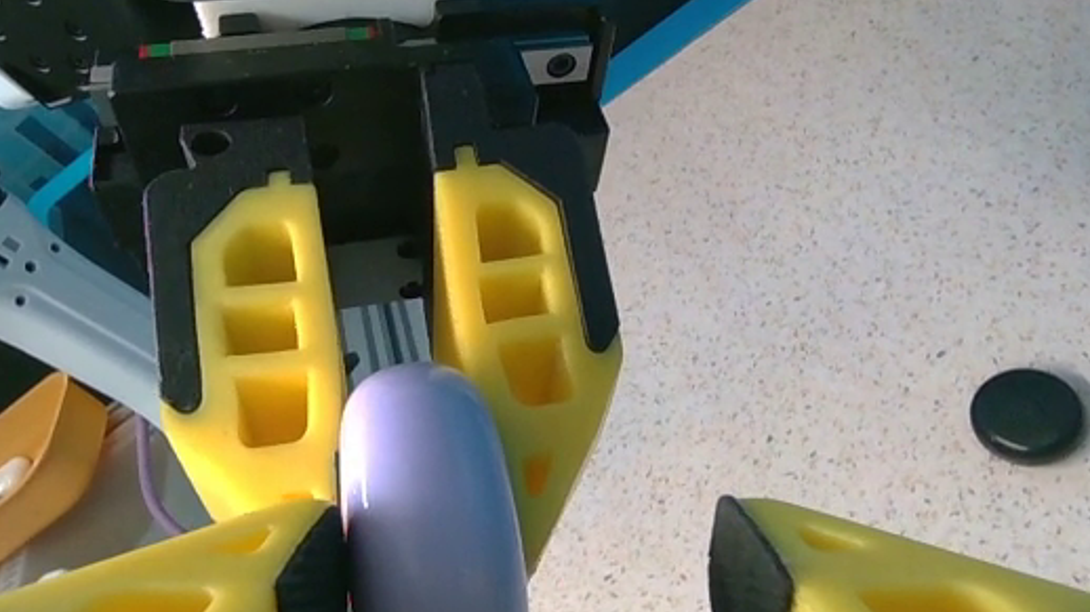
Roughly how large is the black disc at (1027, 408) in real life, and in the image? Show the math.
Actual size ≈ 4.6 cm
Opposite edges: (1027, 371), (1027, 463)
Apparent size = 463 - 371 = 92 px
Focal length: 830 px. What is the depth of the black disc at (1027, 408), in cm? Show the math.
Depth = focal length · actual size / apparent size = 830 · 4.6 / 92 = 41.5 cm
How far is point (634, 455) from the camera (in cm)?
52.2
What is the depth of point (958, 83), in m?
0.563
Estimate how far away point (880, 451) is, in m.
0.440
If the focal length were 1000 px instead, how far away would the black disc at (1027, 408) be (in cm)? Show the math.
Depth = focal length · actual size / apparent size = 1000 · 4.6 / 92 = 50.0 cm
